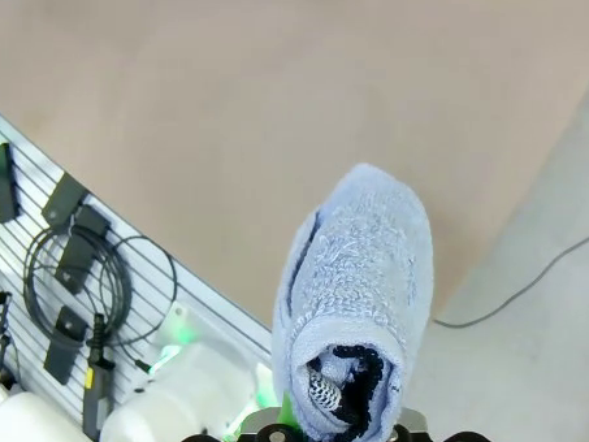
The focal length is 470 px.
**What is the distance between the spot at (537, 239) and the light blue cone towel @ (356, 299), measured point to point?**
136.3 cm

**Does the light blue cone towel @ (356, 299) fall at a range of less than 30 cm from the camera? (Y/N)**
Y

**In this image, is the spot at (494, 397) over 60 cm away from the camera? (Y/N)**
Y

